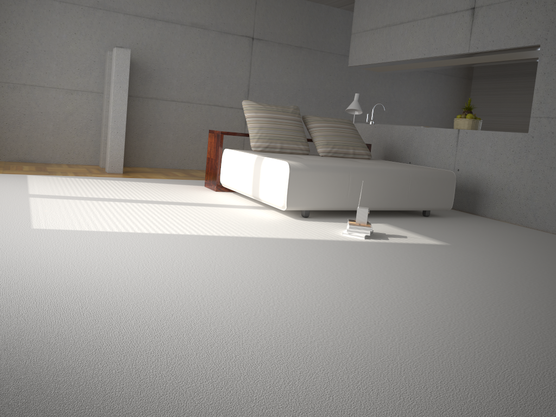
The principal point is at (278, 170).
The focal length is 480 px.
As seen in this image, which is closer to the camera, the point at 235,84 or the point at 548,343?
the point at 548,343

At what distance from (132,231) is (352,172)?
217 centimetres

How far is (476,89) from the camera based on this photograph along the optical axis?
10752mm

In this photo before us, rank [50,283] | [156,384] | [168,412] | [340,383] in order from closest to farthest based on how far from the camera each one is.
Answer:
[168,412] < [156,384] < [340,383] < [50,283]

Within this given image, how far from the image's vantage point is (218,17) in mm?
7904

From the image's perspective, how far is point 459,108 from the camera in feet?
35.3

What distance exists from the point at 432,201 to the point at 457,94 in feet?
20.8

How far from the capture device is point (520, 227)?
511 centimetres

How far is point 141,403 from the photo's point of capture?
4.47 ft

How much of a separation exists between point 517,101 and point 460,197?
197 inches

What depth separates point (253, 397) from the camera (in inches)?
56.9

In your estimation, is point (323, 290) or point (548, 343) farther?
point (323, 290)

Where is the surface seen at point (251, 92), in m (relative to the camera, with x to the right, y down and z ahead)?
(-0.46, -1.35, 8.35)

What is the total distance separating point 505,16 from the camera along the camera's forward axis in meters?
5.53

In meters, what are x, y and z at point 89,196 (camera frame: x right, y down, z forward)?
(-1.80, 0.25, 4.59)

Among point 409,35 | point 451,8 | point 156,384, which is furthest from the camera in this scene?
point 409,35

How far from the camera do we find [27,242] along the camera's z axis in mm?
2838

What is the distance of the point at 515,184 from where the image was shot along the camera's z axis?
5330 millimetres

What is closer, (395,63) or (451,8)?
(451,8)

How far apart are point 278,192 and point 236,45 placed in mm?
4443

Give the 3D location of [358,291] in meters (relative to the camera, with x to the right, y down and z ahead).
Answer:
(0.42, 0.64, 2.51)

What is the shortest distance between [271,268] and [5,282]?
1345mm

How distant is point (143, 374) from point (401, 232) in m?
3.14
